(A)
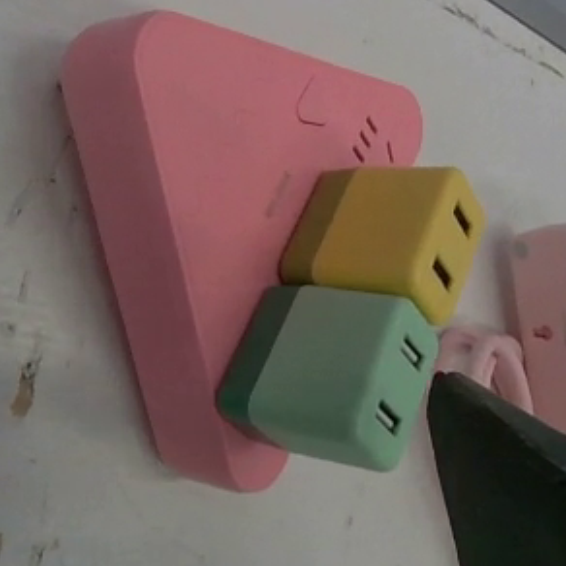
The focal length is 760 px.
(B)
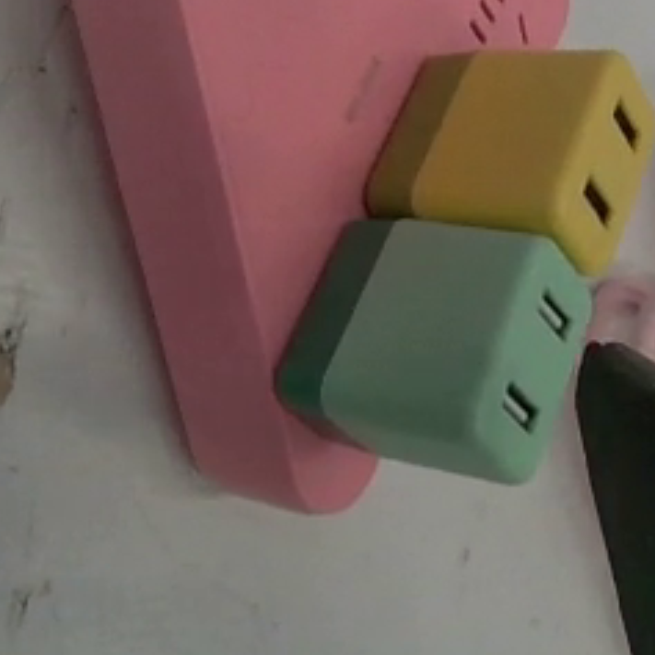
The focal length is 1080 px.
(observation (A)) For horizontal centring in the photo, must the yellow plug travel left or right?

left

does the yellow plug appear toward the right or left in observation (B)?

right

